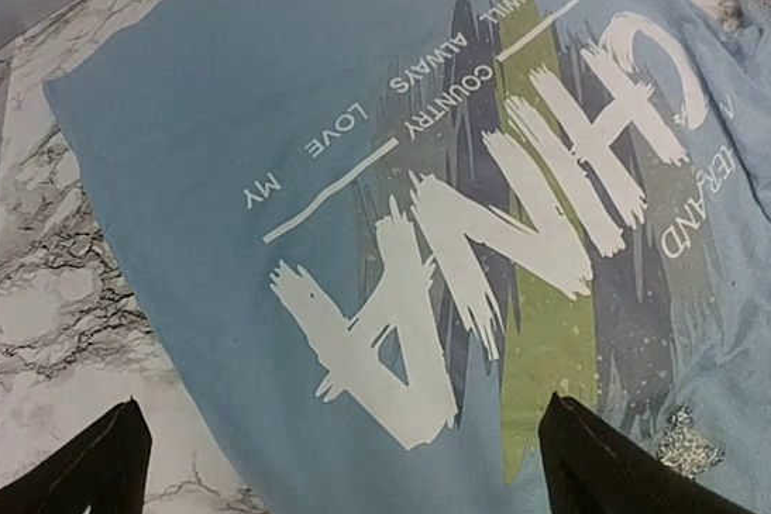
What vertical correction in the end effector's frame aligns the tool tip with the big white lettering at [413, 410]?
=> 9.2 centimeters down
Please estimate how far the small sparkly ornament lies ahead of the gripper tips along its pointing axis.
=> 3.4 centimeters
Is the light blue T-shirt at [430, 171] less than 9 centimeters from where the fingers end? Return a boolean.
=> false
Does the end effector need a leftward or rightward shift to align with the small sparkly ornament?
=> right
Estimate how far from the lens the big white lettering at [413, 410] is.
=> 20.4 centimeters
